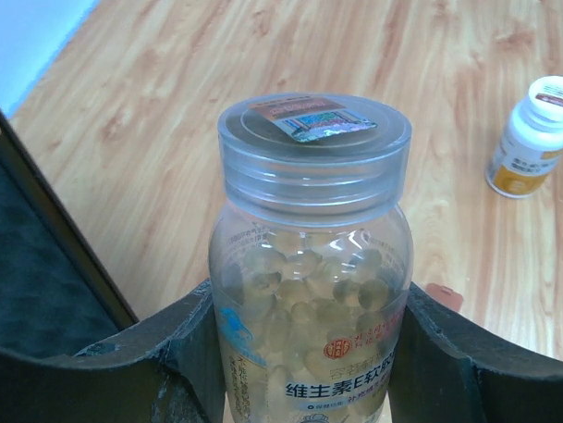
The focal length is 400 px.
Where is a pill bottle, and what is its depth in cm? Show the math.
Pixel: (542, 129)
Opposite edges: (509, 118), (562, 154)
Size in pixels = sqrt((562 - 509)^2 + (154 - 118)^2) = 64 px
Actual size: about 4.8 cm
Distance = focal length * actual size / size in pixels = 400 * 4.8 / 64 = 30.0 cm
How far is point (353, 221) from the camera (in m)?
0.073
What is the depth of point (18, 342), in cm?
29.1
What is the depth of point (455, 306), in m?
0.319
